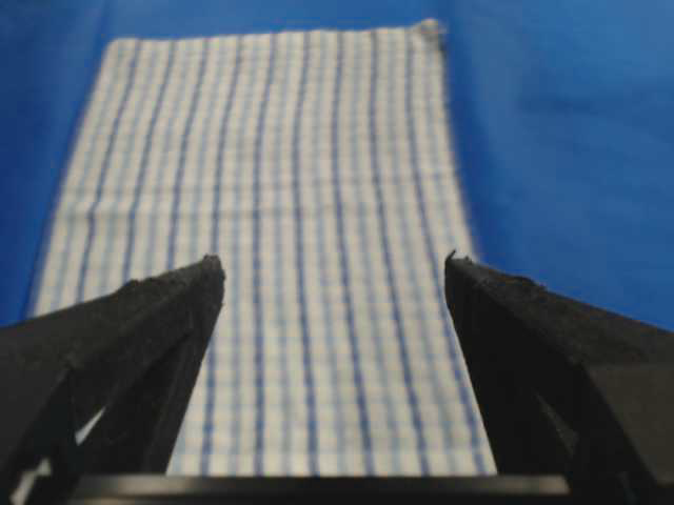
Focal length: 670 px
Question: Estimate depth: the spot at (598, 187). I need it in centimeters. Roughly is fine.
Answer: I'd say 43 cm.

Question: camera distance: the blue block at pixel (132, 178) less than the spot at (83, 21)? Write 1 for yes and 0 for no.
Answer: This photo doesn't show any blue block.

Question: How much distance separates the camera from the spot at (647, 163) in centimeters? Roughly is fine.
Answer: 44 cm, roughly.

